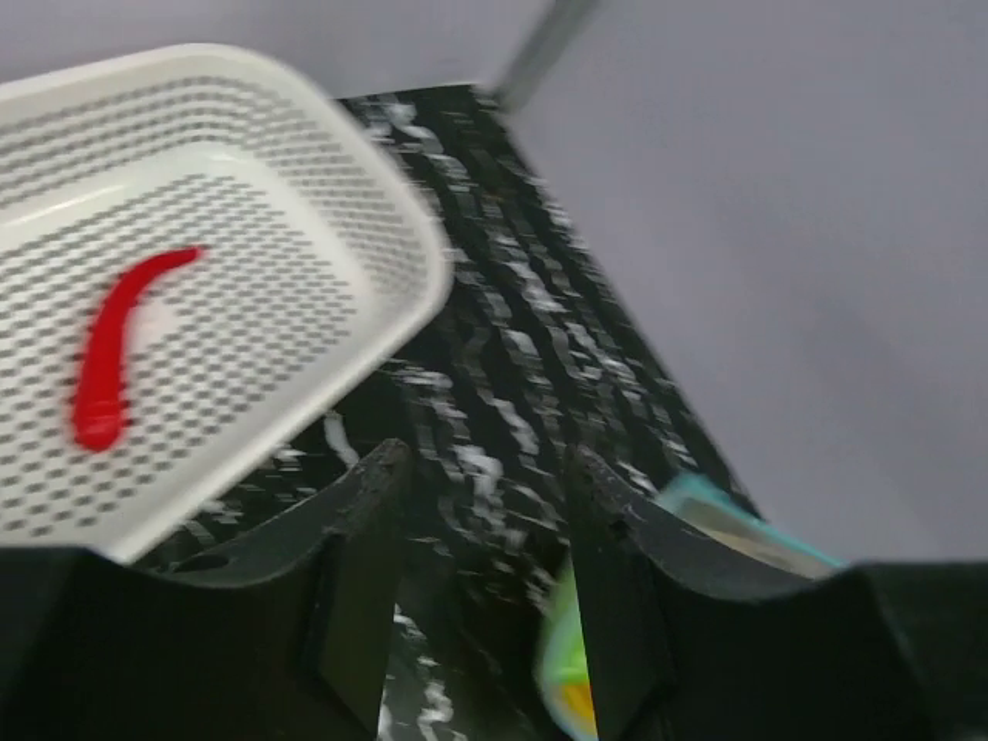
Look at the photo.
Would a 5 centimetres advance of the TCP along its approach vector fall short of the red chili?
(A) No (B) Yes
B
Would a 71 centimetres advance of the TCP along its approach vector fall short of the white perforated basket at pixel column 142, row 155?
(A) No (B) Yes
A
What's the horizontal offset of the white perforated basket from the tool tip in this view?
(A) left by 24.9 centimetres (B) right by 24.9 centimetres
A
